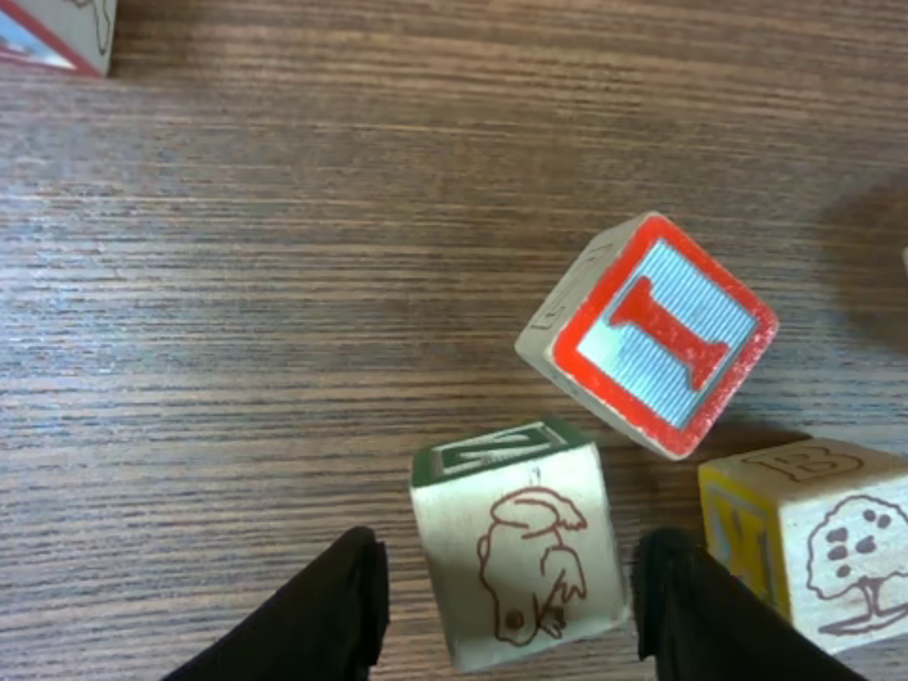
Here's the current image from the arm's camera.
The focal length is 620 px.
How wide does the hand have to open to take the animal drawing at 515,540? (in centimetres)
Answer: 1.6 cm.
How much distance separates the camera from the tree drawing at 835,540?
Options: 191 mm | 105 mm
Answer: 105 mm
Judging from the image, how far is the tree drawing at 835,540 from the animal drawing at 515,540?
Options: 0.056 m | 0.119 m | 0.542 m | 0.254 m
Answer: 0.056 m
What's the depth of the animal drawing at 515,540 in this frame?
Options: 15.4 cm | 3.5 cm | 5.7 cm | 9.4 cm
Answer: 9.4 cm
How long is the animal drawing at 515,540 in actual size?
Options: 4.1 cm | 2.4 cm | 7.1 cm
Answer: 2.4 cm
